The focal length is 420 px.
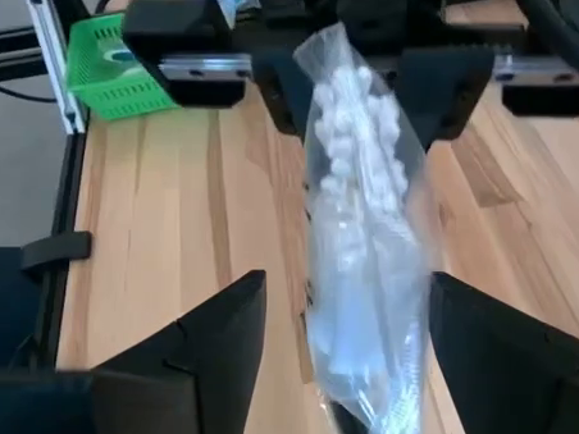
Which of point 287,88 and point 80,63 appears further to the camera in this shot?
point 80,63

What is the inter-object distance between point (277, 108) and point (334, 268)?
89 millimetres

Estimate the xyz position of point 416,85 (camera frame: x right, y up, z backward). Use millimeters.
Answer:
(44, 45, -140)

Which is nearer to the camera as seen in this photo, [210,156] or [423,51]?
[423,51]

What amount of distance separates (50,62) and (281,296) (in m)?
0.34

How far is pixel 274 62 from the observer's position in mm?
142

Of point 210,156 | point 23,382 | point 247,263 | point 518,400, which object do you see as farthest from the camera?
point 210,156

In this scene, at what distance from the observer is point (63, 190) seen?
415 mm

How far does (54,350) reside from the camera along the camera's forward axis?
0.33 metres

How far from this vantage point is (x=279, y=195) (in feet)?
1.27

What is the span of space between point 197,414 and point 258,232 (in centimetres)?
30.7

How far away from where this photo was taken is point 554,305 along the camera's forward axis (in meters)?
0.30

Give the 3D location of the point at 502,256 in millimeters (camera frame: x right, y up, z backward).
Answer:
(175, -33, -331)

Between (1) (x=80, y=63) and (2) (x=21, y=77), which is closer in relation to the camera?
(1) (x=80, y=63)

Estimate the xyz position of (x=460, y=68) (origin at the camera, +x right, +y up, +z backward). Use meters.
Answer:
(0.056, 0.049, -0.134)

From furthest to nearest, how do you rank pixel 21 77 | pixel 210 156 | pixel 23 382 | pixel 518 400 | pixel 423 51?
1. pixel 21 77
2. pixel 210 156
3. pixel 423 51
4. pixel 518 400
5. pixel 23 382

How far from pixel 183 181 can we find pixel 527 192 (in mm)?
317

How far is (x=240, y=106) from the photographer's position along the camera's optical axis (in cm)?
45.1

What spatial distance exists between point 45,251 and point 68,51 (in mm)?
213

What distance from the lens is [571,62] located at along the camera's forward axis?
0.13 metres

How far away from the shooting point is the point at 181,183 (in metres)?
0.40

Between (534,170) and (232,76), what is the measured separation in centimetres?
32.2

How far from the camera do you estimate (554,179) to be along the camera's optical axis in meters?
0.36
